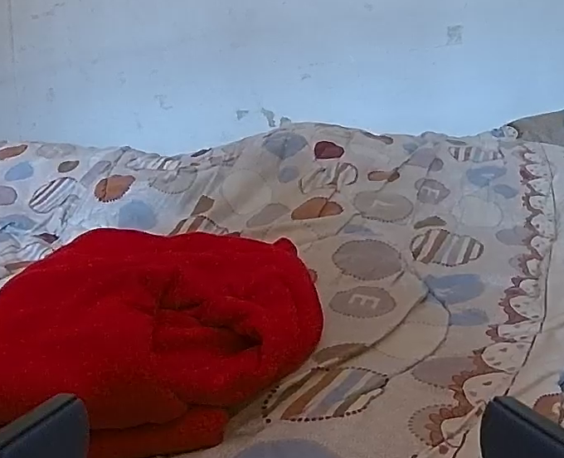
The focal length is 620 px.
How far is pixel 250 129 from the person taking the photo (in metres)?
1.72

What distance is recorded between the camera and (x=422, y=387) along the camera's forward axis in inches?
14.45

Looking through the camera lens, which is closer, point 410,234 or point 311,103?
point 410,234

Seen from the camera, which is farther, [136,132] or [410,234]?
[136,132]

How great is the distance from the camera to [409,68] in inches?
61.94

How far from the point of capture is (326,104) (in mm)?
1649

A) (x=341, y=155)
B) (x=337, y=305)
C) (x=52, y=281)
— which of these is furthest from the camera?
(x=341, y=155)

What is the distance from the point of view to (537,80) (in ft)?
4.90

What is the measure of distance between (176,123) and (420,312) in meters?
1.39

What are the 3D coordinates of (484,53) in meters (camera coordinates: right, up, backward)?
(0.530, 0.464, -1.512)

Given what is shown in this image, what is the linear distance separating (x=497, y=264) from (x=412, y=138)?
405 millimetres

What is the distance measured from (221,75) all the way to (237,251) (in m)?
1.29

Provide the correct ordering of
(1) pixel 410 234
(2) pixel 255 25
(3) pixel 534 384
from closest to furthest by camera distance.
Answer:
(3) pixel 534 384 < (1) pixel 410 234 < (2) pixel 255 25

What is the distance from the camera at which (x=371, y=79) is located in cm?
160.4

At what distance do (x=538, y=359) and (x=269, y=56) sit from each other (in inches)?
56.07

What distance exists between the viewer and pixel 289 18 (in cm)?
162.1

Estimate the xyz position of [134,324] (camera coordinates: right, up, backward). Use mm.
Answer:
(-84, -54, -344)

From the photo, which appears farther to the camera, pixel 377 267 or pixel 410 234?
pixel 410 234

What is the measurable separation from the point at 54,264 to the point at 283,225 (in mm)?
273

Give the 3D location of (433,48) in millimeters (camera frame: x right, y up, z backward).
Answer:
(398, 478, -1547)

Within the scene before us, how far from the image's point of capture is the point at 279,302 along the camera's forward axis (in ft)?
1.37

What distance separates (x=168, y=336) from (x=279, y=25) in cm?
142.9

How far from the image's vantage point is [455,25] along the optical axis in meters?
1.52
